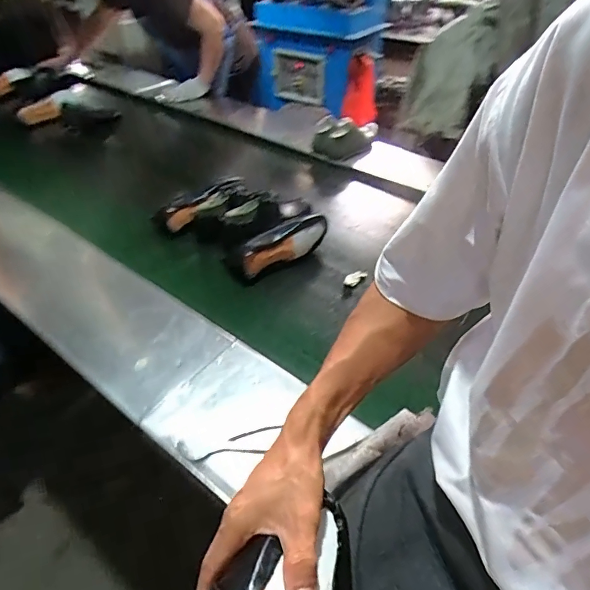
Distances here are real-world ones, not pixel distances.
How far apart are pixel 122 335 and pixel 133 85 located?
4.735 ft

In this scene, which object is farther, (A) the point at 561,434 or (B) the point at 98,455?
(B) the point at 98,455

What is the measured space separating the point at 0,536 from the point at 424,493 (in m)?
1.268

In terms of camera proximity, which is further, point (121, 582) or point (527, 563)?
point (121, 582)

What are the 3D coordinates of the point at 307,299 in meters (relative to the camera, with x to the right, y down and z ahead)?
(0.029, 0.010, 0.930)

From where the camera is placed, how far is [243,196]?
1085mm

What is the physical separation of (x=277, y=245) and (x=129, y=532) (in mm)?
982

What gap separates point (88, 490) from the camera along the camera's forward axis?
1.239 meters

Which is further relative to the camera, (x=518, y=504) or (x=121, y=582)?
(x=121, y=582)

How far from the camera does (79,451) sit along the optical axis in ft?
3.902

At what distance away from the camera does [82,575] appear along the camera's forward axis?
1.179 metres

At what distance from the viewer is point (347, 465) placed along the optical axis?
560 mm

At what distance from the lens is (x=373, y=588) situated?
37.7 cm

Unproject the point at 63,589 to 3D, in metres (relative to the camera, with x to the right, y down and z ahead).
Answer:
(-0.635, 0.807, 1.150)

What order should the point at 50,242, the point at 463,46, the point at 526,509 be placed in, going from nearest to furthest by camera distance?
the point at 526,509, the point at 50,242, the point at 463,46

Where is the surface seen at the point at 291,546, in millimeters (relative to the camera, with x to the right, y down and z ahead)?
(-2, 196, 328)

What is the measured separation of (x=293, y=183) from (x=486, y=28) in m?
0.927

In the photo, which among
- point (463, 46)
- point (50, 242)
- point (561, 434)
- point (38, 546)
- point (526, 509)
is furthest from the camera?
point (463, 46)

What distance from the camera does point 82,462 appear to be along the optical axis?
1.232 metres

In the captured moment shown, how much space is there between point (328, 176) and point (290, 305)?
0.639 meters

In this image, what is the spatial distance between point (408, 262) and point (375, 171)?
4.304 ft

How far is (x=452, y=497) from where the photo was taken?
35.1 cm

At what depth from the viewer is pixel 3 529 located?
1.151 m
